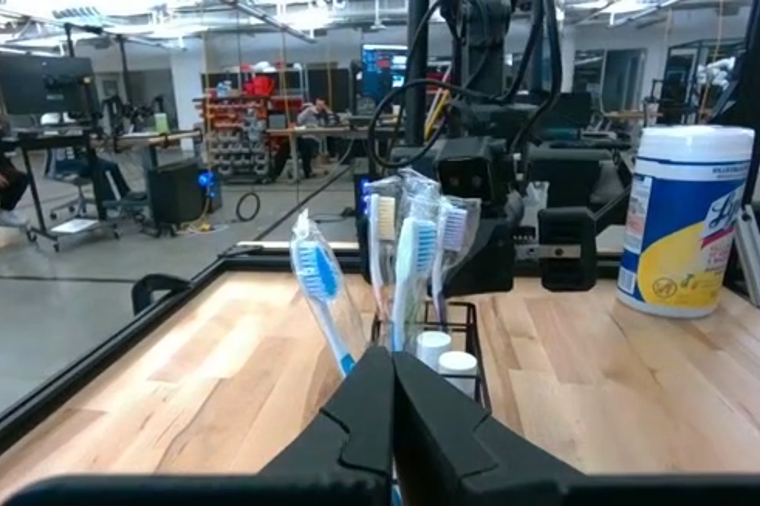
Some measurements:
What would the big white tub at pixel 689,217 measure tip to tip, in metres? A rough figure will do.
Approximately 0.24 m.
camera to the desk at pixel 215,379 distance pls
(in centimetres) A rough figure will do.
Approximately 55 cm.
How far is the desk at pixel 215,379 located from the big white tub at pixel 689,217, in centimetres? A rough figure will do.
Approximately 60 cm.
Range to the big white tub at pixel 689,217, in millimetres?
Approximately 612 mm.
